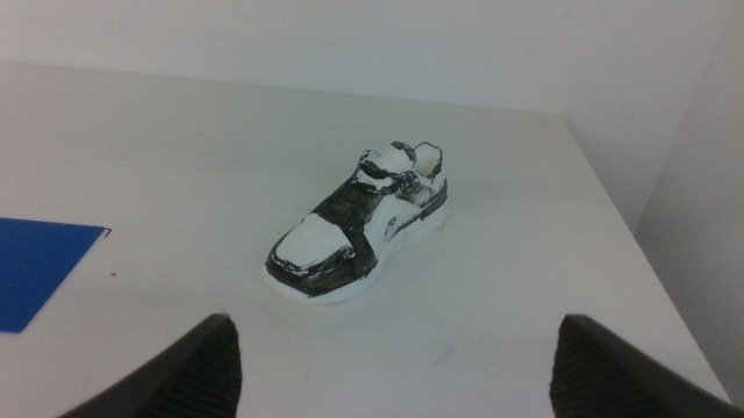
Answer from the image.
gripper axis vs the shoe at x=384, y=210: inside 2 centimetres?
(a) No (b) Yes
(a) No

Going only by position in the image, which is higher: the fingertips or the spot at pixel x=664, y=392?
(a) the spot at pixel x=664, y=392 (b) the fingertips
(b) the fingertips

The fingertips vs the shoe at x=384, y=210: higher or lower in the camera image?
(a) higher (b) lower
(b) lower

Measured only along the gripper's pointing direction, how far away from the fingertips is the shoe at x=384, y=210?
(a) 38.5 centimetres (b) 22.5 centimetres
(b) 22.5 centimetres

